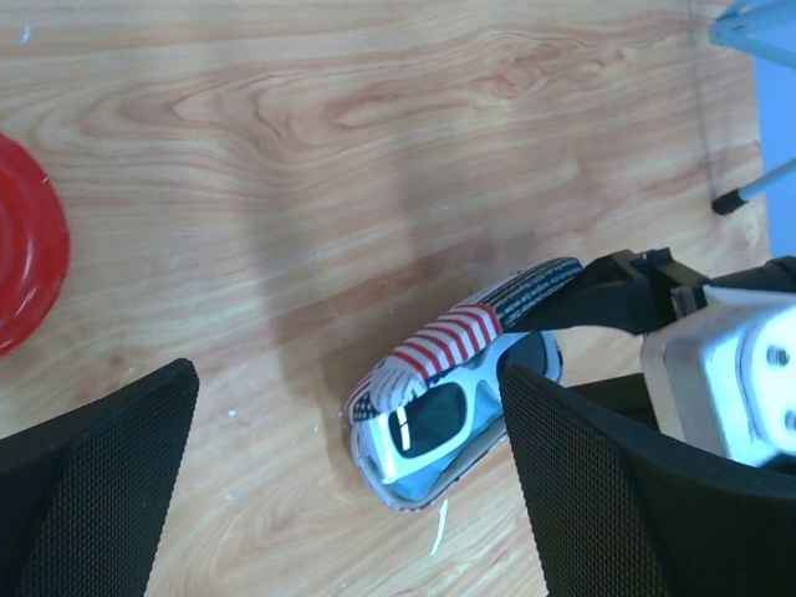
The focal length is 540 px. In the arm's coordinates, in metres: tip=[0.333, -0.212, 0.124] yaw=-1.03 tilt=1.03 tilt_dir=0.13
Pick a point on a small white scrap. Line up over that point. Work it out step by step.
Small white scrap: pixel (442, 519)
Spot straight below the gripper: (207, 348)
Offset right in the image ≈ 0.154 m
Offset up in the image ≈ -0.109 m
Image right, in the arm's axes = (cos(yaw), sin(yaw)) = (cos(-1.03), sin(-1.03)) = (0.515, -0.857)
Image up, in the arm's axes = (-sin(yaw), cos(yaw)) = (0.857, 0.515)
Move = offset right × image right + offset up × image up = 0.154 × (0.515, -0.857) + (-0.109) × (0.857, 0.515) = (-0.014, -0.188) m
Goal = tip + move = (0.333, -0.212) + (-0.014, -0.188) = (0.319, -0.400) m
Distance to move = √((-0.014)² + (-0.188)²) = 0.189 m
Lined up before moving (within 0.02 m)? 0.189 ≥ 0.02, so no
